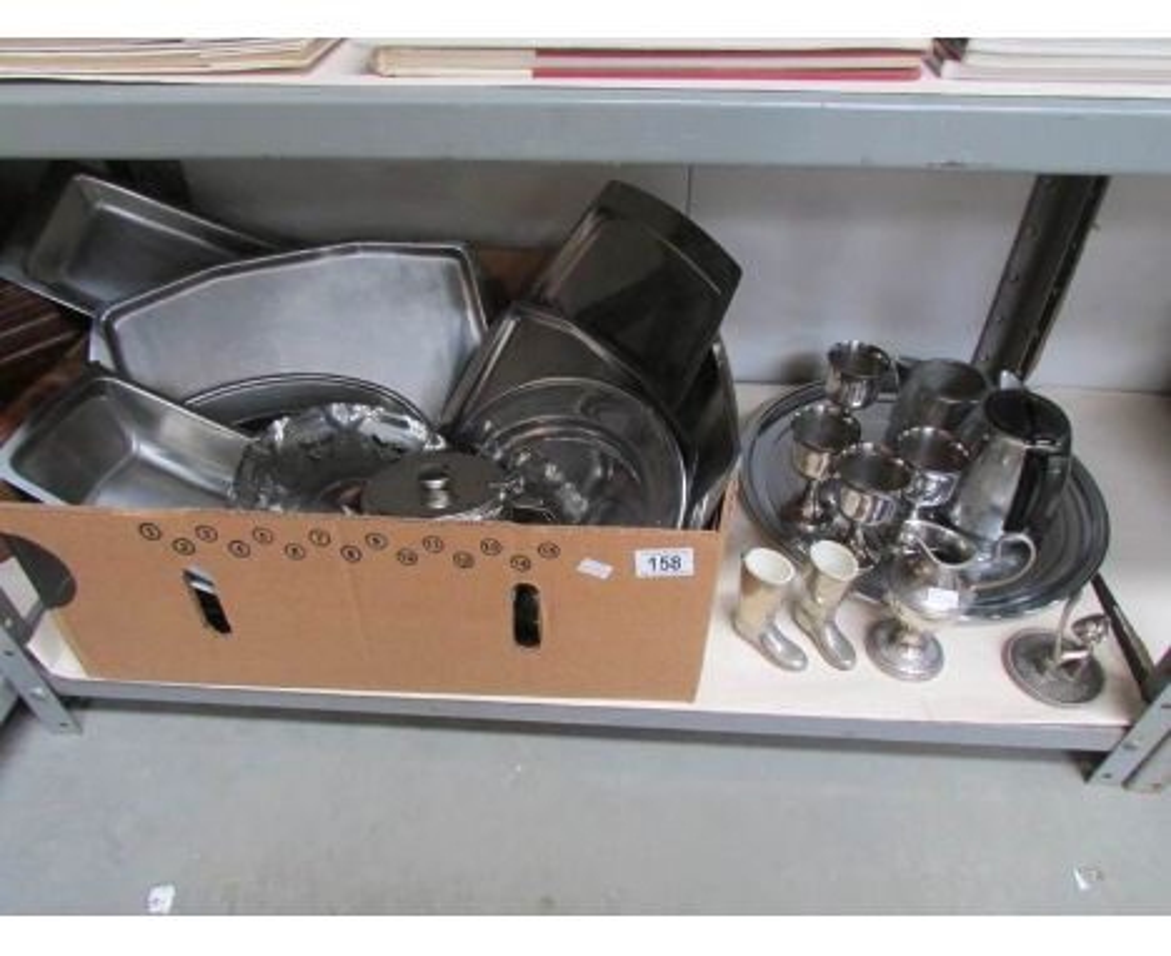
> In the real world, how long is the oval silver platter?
About 34.8cm
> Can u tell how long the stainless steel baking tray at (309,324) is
About 37.4cm
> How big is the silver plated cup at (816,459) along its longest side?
About 12.0cm
